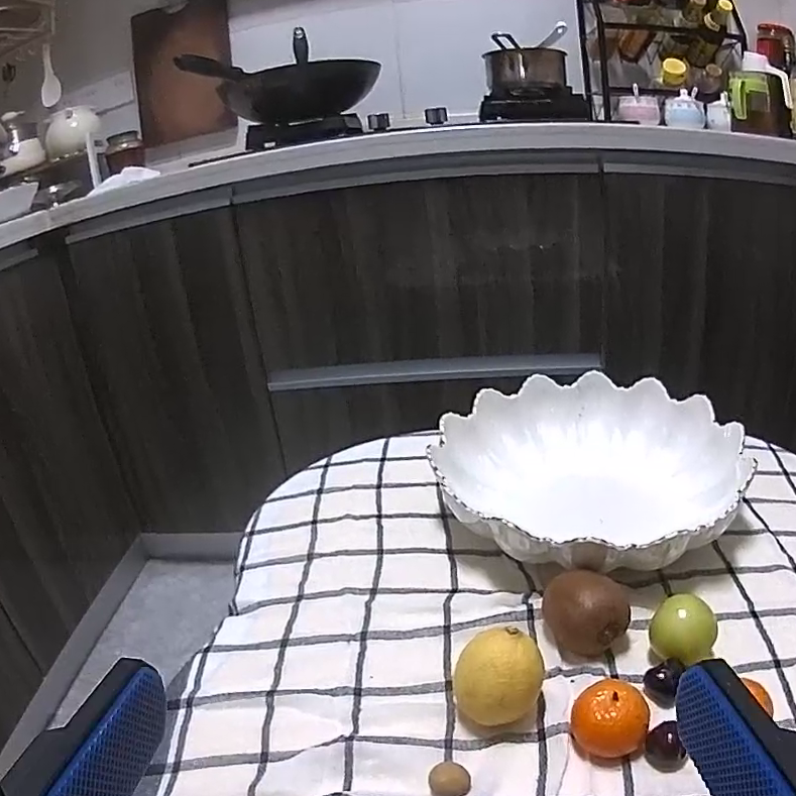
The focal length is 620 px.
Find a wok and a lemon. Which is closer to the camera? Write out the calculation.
Wok: pixel (293, 85), depth ≈ 94.5 cm
Lemon: pixel (499, 675), depth ≈ 33.8 cm
Depths: 33.8 < 94.5
Closer to the camera: lemon
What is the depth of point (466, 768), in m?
0.326
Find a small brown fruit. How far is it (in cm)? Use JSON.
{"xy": [449, 781], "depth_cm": 31.5}
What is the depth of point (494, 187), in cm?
87.5
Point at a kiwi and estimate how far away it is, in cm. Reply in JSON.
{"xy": [587, 611], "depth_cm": 38.8}
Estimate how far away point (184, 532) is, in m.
1.287
